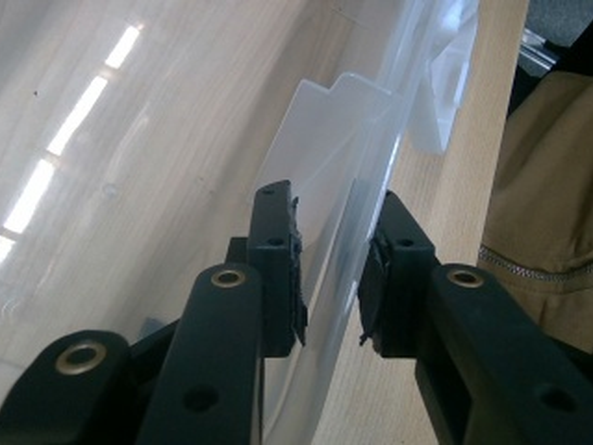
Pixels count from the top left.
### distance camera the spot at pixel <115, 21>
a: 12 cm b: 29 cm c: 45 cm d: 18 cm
d

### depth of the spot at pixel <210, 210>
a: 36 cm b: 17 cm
b

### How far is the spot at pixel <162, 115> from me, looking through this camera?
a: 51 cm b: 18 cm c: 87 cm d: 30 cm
b

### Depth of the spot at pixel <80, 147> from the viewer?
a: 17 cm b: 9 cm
a

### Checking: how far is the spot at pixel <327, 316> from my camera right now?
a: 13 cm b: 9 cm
b

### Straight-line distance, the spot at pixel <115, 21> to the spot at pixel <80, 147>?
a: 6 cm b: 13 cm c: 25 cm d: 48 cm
a

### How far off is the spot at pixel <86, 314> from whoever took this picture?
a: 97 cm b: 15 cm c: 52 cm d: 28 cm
b

